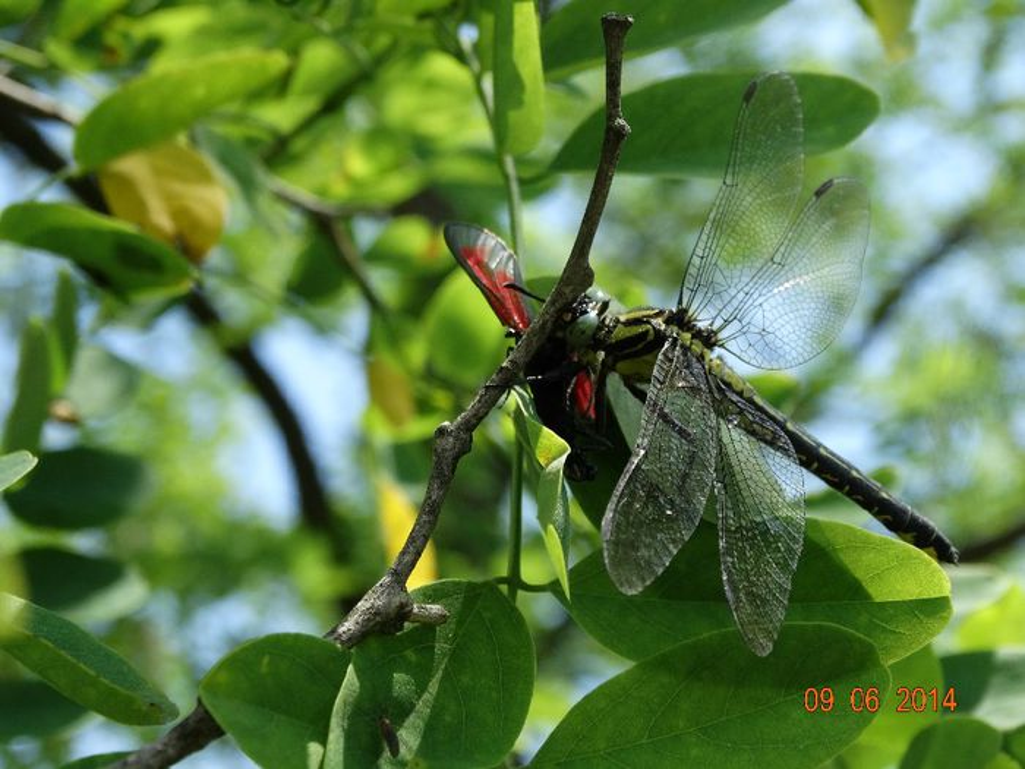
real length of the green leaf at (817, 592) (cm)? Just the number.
4.2
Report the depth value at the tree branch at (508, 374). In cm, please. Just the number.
20.4
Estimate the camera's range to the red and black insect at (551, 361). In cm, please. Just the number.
22.7
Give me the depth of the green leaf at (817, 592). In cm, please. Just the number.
21.1
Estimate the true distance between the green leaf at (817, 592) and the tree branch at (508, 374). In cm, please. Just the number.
4.2
